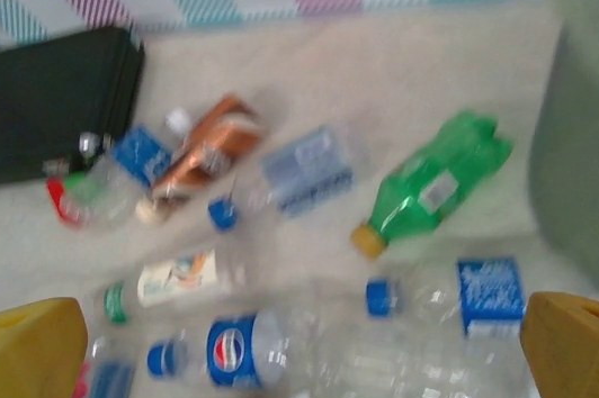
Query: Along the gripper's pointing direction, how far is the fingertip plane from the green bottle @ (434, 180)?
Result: 247 mm in the pointing direction.
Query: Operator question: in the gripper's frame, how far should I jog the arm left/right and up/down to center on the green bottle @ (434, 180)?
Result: Move the gripper 111 mm to the right and 106 mm down.
